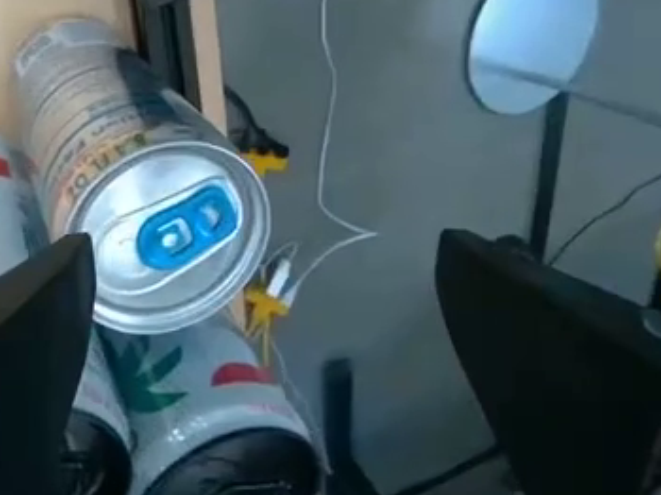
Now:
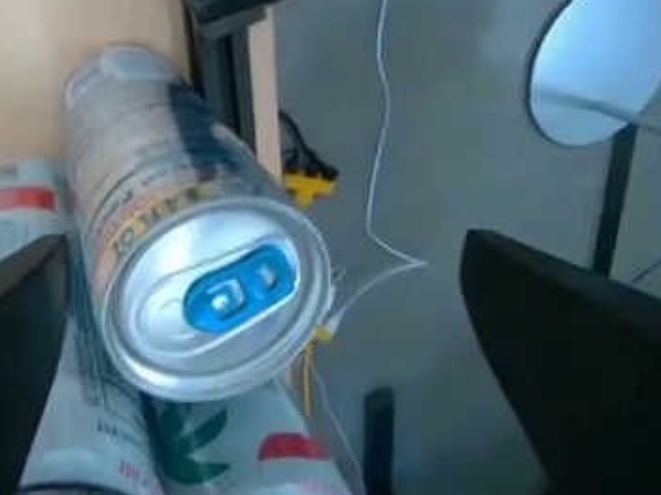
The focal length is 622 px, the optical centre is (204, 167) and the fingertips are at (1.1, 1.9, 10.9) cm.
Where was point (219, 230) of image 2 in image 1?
[165, 172]
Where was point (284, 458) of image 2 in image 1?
[236, 383]
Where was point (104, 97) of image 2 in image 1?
[54, 63]
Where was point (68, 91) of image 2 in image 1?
[18, 61]
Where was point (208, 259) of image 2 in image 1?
[157, 200]
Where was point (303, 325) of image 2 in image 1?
[247, 260]
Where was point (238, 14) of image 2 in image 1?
out of view
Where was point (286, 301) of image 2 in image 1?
[230, 238]
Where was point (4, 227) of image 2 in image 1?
out of view
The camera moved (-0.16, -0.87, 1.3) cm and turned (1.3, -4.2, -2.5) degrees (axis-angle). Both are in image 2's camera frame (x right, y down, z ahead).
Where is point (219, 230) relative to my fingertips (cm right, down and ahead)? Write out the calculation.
Same point in image 1: (165, 172)
Lens distortion: small
Without the rotation = (165, 172) rotated by (-1.3, 4.2, 2.5) degrees = (210, 185)
Shift in y = 185 − 230 = -45 px
Pixels from centre = 185 − 167 = 18 px
Depth = (focal length × move down − pixels from centre × move ahead) ÷ shift = (622 × (-0.87) − 18 × 1.3) ÷ (-45) = (-541.14 − 23.4) ÷ (-45) = -564.54 ÷ (-45) = 12.5 cm
Right of the camera = (x − centre x) × depth ÷ focal length = (219 − 204) × 12.5 ÷ 622 = 0.3 cm
Down from the camera = (y − centre y) × depth ÷ focal length = (230 − 167) × 12.5 ÷ 622 = 1.3 cm
Offset = (right, down, depth) − fingertips = (0.3, 1.3, 12.5) − (1.1, 1.9, 10.9) = (-0.8, -0.6, 1.6) cm
Would closing now pinch that exact spot? no
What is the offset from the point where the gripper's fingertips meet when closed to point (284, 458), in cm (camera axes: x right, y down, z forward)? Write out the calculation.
Same point in image 1: (236, 383)
Lens distortion: small
Without the rotation = (236, 383) rotated by (-1.3, 4.2, 2.5) degrees = (272, 403)
Shift in y = 403 − 458 = -55 px
Pixels from centre = 403 − 167 = 236 px
Depth = (focal length × move down − pixels from centre × move ahead) ÷ shift = (622 × (-0.87) − 236 × 1.3) ÷ (-55) = (-541.14 − 306.8) ÷ (-55) = -847.94 ÷ (-55) = 15.4 cm
Right of the camera = (x − centre x) × depth ÷ focal length = (284 − 204) × 15.4 ÷ 622 = 2.0 cm
Down from the camera = (y − centre y) × depth ÷ focal length = (458 − 167) × 15.4 ÷ 622 = 7.2 cm
Offset = (right, down, depth) − fingertips = (2.0, 7.2, 15.4) − (1.1, 1.9, 10.9) = (0.9, 5.3, 4.5) cm
Would closing now pinch that exact spot? no
